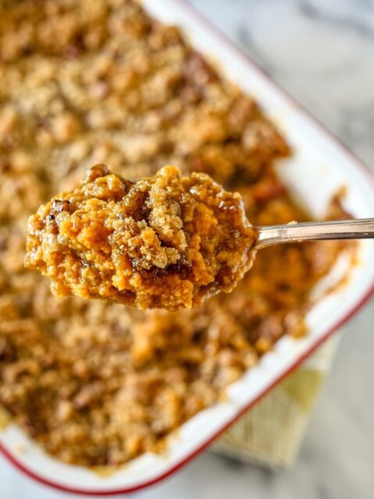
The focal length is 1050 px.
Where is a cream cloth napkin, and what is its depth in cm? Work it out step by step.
Pixel: (279, 415)
Edges: (242, 459), (337, 337)
Size in the image = √((337 − 242)² + (459 − 337)²) = 155 px
Actual size ≈ 7.0 cm
Depth = focal length × actual size ÷ size in the image = 1050 × 7.0 ÷ 155 = 47.4 cm
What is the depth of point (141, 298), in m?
0.35
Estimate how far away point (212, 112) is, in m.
0.47
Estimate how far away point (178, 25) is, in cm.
46.6
